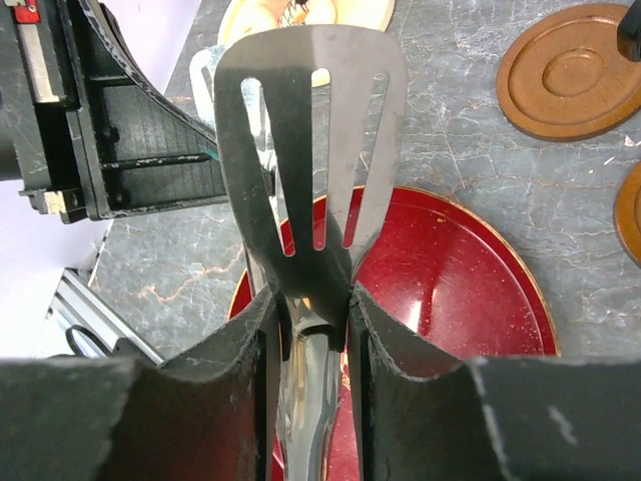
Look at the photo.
From the camera, how far is the point at (111, 23)? Report lengths in cm.
17.9 cm
Does the point at (436, 181) or the point at (471, 393) sit farther from the camera?
the point at (436, 181)
How far off is the point at (573, 165) from whoever took this picture? Report lengths in cm.
29.7 cm
Between the point at (468, 41) and the point at (121, 301), how much farther out is the latter? Report lengths in cm.
19.5 cm
Need depth of the point at (46, 249) from the camera. Report lengths in cm.
61.6 cm
